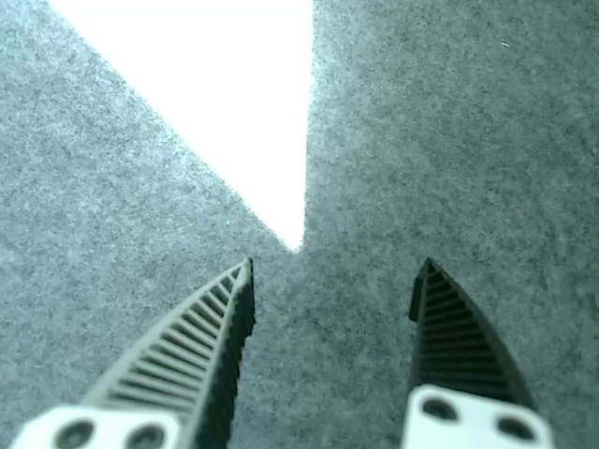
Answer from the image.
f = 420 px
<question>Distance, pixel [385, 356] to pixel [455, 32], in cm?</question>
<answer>22 cm.</answer>
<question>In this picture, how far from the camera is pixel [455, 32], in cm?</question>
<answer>28 cm.</answer>
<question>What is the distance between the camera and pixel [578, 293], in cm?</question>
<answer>26 cm.</answer>
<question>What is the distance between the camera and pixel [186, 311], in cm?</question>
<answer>11 cm.</answer>
